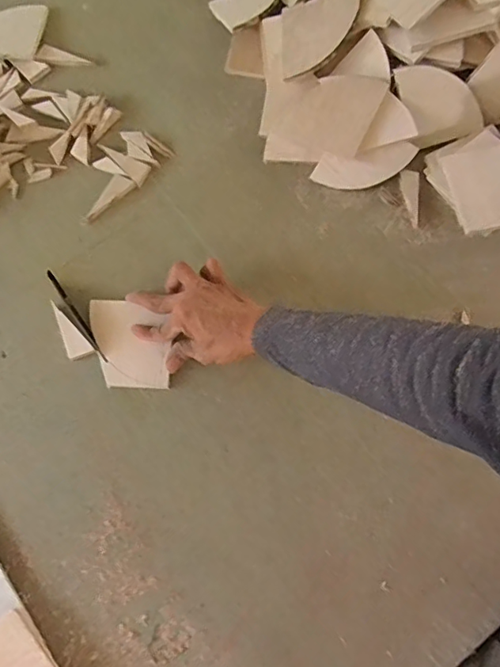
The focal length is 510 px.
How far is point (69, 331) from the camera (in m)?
0.588
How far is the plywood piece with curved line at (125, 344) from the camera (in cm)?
57.5
